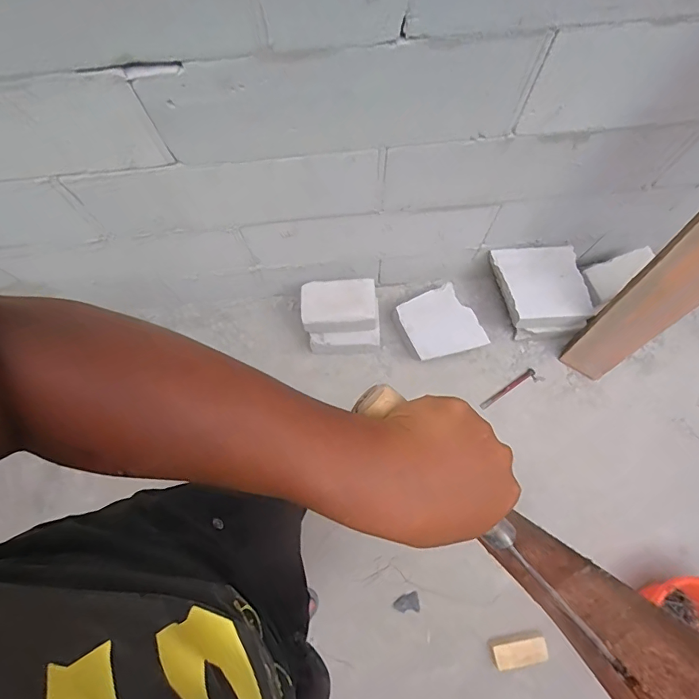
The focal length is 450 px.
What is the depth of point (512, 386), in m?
1.271
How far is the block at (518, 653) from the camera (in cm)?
108.5
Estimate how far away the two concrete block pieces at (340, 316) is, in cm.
120.8
